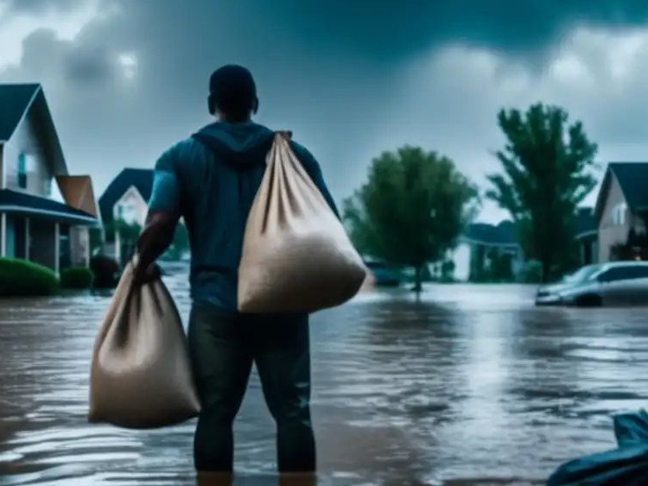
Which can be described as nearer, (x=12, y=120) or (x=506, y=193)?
(x=12, y=120)

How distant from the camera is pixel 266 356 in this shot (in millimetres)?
5480

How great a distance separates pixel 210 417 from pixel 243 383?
215 millimetres

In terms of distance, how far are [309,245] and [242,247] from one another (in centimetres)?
41

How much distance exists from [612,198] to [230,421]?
67082 mm

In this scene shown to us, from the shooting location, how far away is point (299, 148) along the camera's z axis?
5.60 metres

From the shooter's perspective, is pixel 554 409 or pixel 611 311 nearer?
pixel 554 409

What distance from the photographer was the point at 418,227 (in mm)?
52430

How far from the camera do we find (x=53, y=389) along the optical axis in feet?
35.8

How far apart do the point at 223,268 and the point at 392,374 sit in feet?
24.2

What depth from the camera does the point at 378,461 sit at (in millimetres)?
6981

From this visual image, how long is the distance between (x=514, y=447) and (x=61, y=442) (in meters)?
2.86

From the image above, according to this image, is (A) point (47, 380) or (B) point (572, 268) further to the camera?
(B) point (572, 268)

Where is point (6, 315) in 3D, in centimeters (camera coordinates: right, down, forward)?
(-664, 152, 2507)

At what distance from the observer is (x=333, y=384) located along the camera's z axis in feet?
37.9

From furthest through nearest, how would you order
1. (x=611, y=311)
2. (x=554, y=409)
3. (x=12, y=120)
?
(x=12, y=120) → (x=611, y=311) → (x=554, y=409)

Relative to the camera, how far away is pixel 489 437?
8021 mm

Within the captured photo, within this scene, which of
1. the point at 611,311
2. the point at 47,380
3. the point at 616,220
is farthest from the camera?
the point at 616,220

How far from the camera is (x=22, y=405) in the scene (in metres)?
9.67

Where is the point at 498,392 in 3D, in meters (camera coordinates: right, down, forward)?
(1.57, 1.34, 10.88)

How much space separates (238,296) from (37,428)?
3552mm

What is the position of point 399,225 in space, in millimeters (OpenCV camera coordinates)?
(3279, -750, 52652)

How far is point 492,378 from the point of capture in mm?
12145
